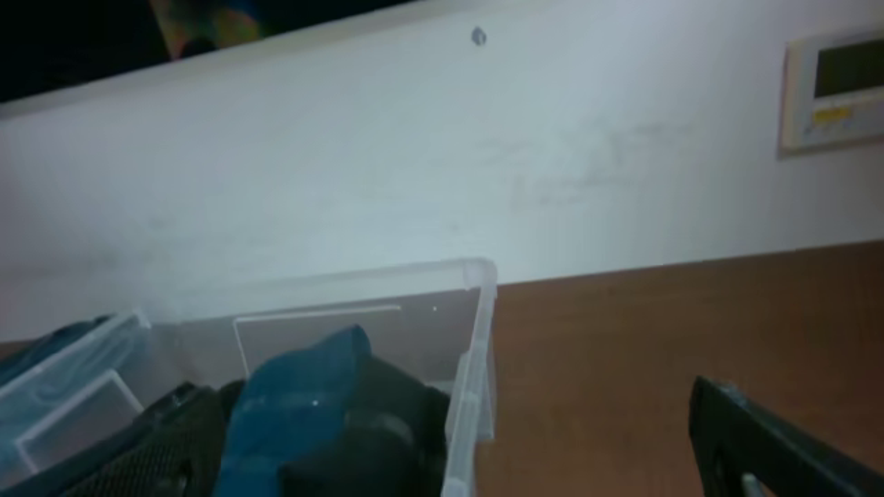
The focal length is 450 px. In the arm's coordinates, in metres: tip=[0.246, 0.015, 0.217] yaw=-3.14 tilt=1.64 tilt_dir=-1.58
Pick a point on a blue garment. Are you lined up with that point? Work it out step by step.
Blue garment: pixel (297, 402)
Spot straight below the gripper: below the image
Offset right in the image ≈ -0.147 m
Offset up in the image ≈ 0.217 m
Image right, in the arm's axes = (cos(yaw), sin(yaw)) = (cos(-3.14), sin(-3.14)) = (-1.000, -0.002)
Image up, in the arm's axes = (-sin(yaw), cos(yaw)) = (0.002, -1.000)
Move = offset right × image right + offset up × image up = -0.147 × (-1.000, -0.002) + 0.217 × (0.002, -1.000) = (0.147, -0.217) m
Target = tip + move = (0.246, 0.015) + (0.147, -0.217) = (0.393, -0.202) m
Length of the move = √(0.147² + (-0.217)²) = 0.262 m
Lined up (within 0.02 m)? 0.262 ≥ 0.02, so no
